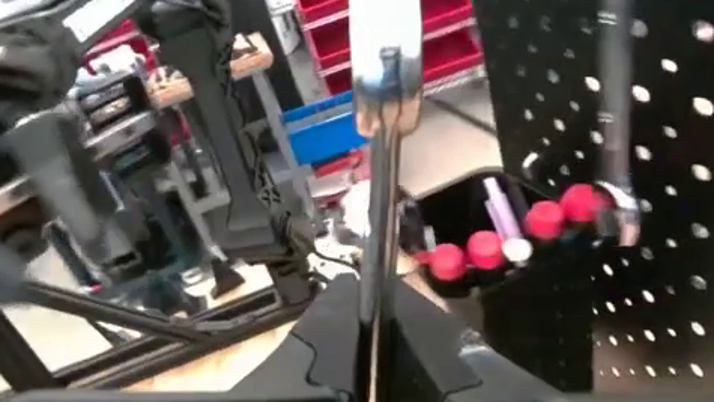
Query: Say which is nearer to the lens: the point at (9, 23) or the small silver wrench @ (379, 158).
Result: small silver wrench @ (379, 158)
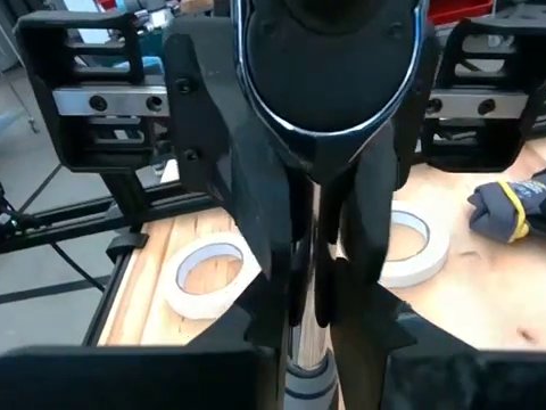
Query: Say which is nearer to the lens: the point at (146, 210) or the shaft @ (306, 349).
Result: shaft @ (306, 349)
